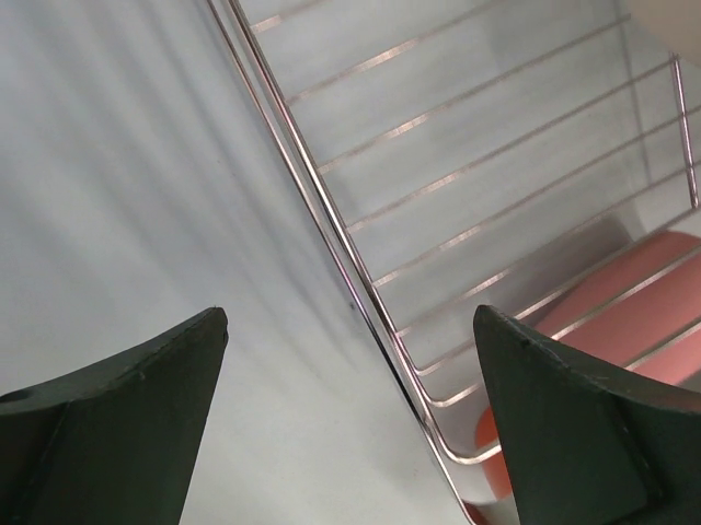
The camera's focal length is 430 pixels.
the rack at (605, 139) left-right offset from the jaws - 14.8 cm right
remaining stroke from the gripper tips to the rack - 12.8 cm
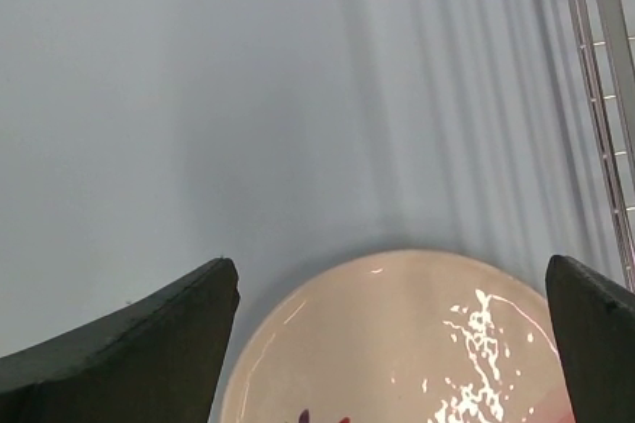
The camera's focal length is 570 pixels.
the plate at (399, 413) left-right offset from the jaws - 0.4 cm right
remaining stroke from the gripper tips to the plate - 2.5 cm
